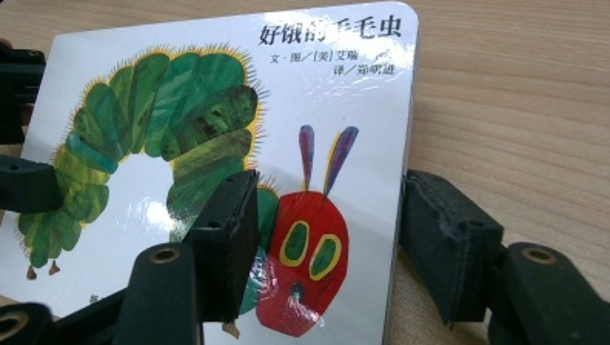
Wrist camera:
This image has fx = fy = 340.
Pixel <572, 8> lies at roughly 13.6 centimetres from the camera.
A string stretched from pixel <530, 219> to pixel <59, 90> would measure 20.6 centimetres.
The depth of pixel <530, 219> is 10.6 centimetres.
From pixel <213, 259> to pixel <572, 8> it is 16.7 centimetres.
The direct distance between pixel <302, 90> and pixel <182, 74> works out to 5.1 centimetres.
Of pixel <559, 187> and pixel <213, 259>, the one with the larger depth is pixel <559, 187>.
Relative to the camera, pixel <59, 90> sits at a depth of 16.0 centimetres.
